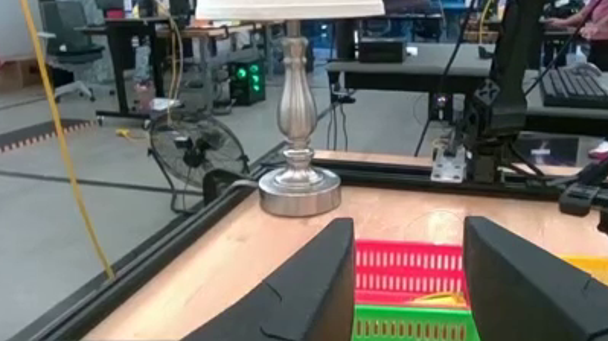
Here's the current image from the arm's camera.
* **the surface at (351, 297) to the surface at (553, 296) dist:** 4.1 cm
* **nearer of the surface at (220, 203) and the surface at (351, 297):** The surface at (351, 297)
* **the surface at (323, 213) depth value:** 71.0 cm
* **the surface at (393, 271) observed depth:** 51.2 cm
